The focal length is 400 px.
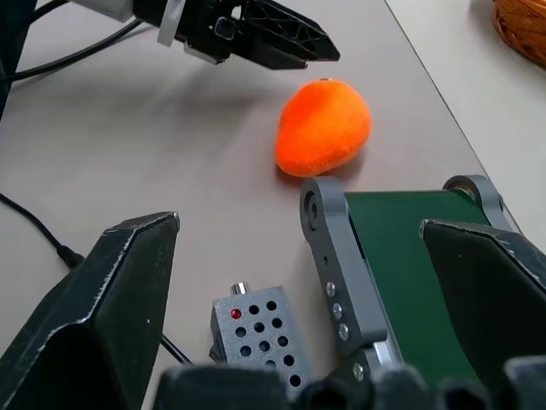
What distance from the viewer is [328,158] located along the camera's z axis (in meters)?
0.272

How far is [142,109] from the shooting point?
30.6cm

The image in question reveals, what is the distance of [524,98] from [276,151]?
28.6 cm

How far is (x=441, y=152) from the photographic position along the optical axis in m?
0.336

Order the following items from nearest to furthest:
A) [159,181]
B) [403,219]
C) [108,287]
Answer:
[108,287] < [403,219] < [159,181]

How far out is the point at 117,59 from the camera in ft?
1.097

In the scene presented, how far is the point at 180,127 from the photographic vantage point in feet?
0.990

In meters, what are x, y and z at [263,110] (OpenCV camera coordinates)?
(-0.008, -0.078, 0.331)

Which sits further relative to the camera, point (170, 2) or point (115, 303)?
point (170, 2)

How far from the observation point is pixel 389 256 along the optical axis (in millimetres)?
196

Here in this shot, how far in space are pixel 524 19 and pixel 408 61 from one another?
13.1cm

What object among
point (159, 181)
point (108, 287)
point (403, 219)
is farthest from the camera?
point (159, 181)

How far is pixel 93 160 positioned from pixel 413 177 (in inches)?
9.14

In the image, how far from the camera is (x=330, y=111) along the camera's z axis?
28.0cm

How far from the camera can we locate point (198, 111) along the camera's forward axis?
31.6cm

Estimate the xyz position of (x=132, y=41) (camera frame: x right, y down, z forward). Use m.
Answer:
(-0.123, -0.144, 0.352)

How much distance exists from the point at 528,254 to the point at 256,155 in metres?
0.242

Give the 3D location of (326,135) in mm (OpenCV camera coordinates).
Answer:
(36, -47, 272)

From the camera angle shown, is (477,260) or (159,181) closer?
(477,260)

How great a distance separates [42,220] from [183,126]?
0.384ft

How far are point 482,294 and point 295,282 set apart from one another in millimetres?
171

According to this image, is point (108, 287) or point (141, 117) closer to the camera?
point (108, 287)

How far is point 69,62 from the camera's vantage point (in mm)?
321
